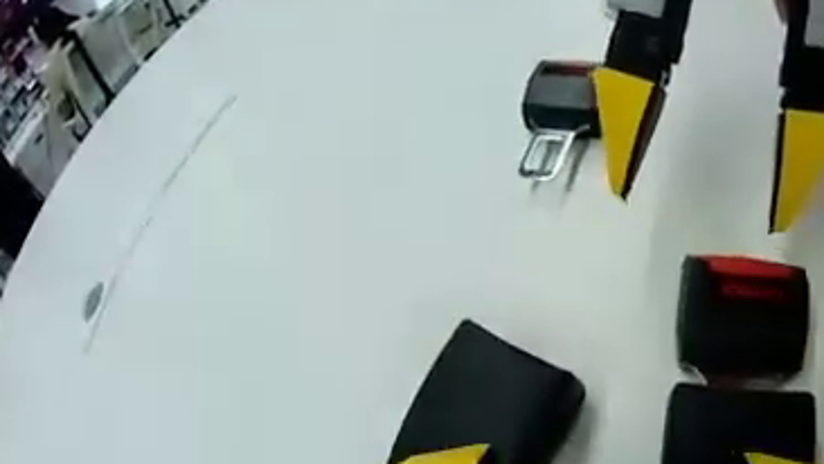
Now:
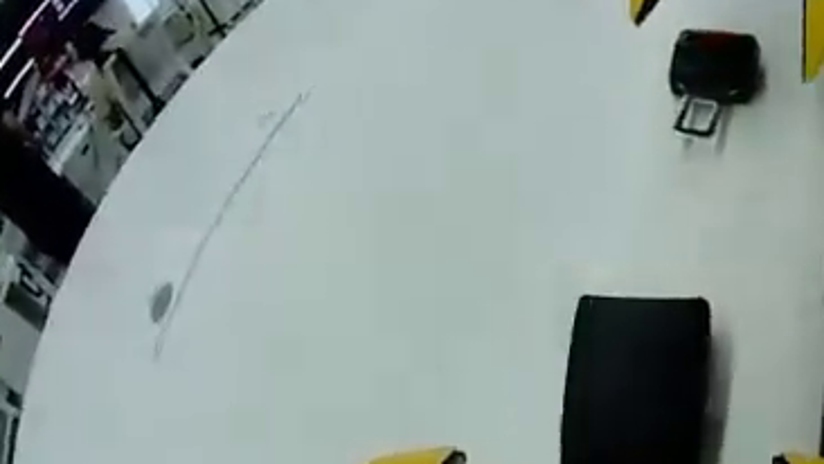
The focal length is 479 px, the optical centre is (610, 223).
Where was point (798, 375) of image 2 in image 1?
[647, 392]
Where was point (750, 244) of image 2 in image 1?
[613, 260]
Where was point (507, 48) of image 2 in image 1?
[417, 60]
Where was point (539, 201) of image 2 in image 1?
[421, 212]
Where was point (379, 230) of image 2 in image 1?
[282, 236]
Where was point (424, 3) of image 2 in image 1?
[352, 11]
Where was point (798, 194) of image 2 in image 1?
[668, 211]
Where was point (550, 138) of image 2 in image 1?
[439, 151]
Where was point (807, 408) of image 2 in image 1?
[654, 426]
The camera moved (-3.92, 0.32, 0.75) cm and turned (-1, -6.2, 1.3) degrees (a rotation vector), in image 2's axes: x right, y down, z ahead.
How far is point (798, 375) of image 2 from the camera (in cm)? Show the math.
Same point in image 1: (647, 392)
Lens distortion: too large to triangulate
Depth by eye ≈ 17.6 cm
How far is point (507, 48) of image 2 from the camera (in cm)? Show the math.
Same point in image 1: (417, 60)
Lens distortion: too large to triangulate
Depth by eye ≈ 34.5 cm
